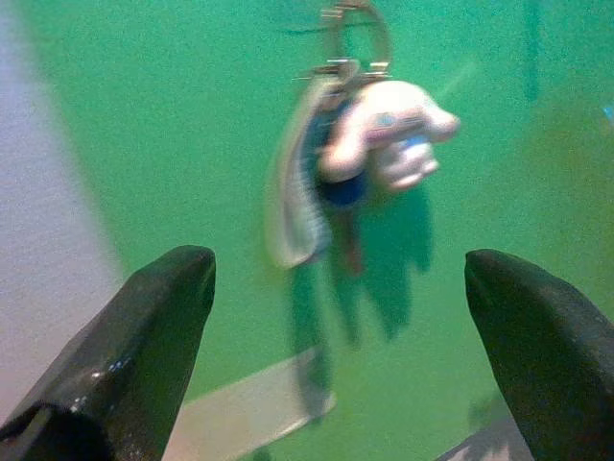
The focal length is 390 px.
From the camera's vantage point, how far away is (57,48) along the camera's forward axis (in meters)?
0.110

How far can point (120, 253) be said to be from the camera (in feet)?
0.452

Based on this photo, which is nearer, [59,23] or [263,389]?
[59,23]

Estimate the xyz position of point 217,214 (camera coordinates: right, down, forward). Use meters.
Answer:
(-0.035, -0.006, 0.146)

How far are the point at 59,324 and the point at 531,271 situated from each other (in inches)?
5.89

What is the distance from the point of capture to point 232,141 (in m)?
0.140

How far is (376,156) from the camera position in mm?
142

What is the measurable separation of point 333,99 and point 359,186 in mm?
32

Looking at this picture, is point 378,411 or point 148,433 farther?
point 378,411

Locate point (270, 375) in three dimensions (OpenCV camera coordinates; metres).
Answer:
(-0.019, 0.068, 0.184)

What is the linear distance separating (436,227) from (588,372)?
0.143 m

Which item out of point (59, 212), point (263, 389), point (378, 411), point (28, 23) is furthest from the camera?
point (378, 411)

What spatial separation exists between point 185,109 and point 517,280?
11.0 centimetres

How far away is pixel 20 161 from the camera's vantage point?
0.117m

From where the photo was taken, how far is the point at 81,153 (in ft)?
0.399

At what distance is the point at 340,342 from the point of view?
19.8 cm

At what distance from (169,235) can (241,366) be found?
71 mm

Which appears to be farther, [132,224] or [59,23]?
[132,224]

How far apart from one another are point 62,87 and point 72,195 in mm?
33

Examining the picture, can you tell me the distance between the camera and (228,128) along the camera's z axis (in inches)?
5.44

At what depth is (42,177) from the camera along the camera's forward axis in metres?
0.121

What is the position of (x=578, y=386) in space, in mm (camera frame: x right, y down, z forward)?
(43, 25, 62)

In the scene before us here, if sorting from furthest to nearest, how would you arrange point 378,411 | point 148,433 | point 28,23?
point 378,411
point 28,23
point 148,433
